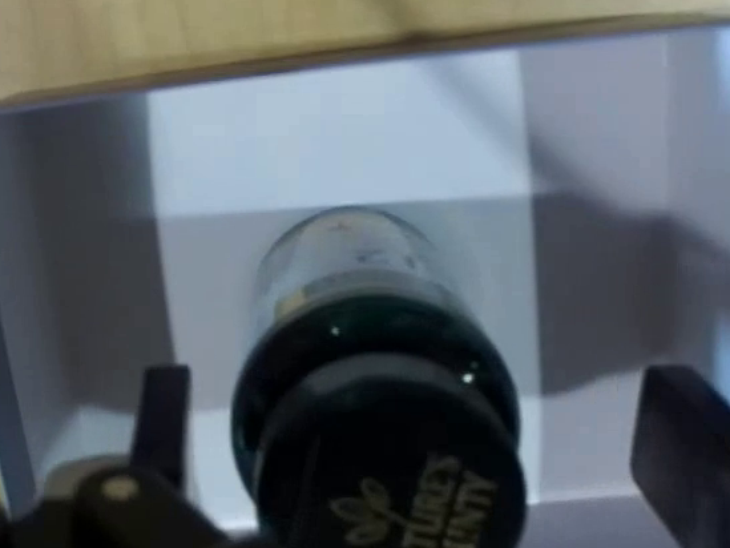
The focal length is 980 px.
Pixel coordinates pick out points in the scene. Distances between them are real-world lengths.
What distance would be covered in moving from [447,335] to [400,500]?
1.18 inches

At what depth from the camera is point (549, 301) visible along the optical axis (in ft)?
0.817

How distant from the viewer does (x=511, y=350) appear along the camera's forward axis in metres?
0.251

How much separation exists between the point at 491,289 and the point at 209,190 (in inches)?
2.89

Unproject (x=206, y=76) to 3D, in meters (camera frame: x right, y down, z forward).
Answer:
(-0.036, -0.044, 0.219)

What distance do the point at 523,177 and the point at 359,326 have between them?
9.6cm

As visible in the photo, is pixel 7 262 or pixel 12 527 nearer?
pixel 12 527

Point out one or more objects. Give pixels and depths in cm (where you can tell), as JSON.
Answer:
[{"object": "grey box", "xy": [342, 137], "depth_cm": 23.4}, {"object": "small glass bottle", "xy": [382, 463]}]

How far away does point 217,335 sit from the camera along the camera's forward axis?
24.3cm

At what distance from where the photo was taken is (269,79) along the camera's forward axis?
0.229 meters

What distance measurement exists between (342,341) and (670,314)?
12.5cm

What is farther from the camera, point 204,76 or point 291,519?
point 204,76

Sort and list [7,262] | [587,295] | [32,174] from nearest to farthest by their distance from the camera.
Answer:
[7,262] → [32,174] → [587,295]

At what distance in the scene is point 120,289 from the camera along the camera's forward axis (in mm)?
238

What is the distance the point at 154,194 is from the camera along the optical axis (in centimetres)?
23.3

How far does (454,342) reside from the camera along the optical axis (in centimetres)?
15.6

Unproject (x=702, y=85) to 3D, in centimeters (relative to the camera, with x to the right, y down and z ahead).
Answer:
(7.6, -4.3, 23.8)

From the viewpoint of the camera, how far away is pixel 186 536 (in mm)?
103
